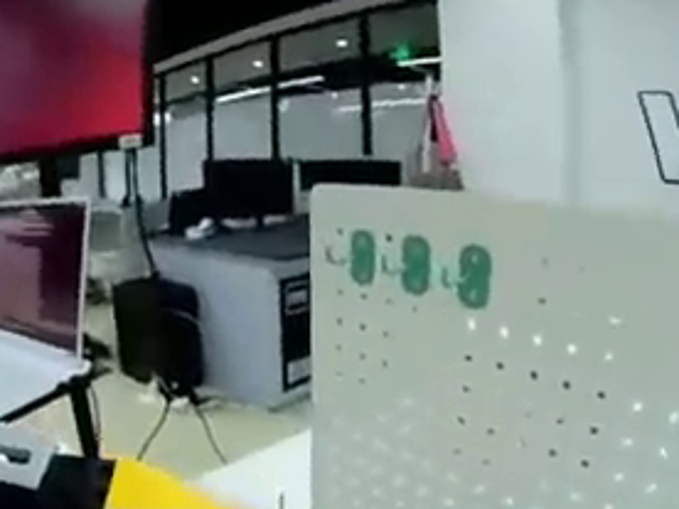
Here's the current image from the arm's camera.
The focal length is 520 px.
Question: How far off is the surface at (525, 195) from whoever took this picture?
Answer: From where the picture was taken, the surface at (525, 195) is about 248.1 cm away.

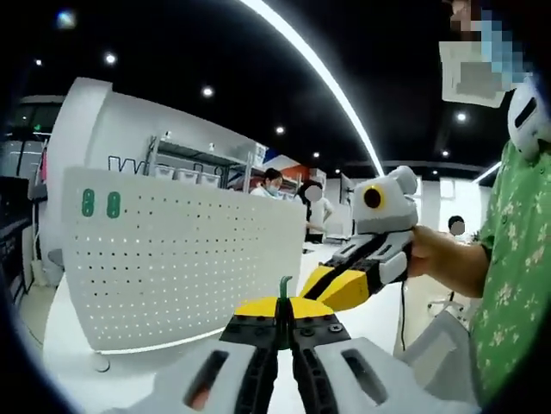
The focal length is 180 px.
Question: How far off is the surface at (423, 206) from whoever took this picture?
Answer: From where the picture was taken, the surface at (423, 206) is about 429.1 cm away.

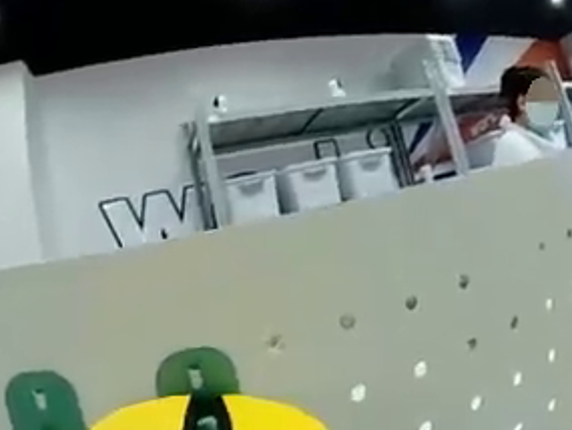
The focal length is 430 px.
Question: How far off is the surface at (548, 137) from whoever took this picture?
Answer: From where the picture was taken, the surface at (548, 137) is about 131.9 cm away.

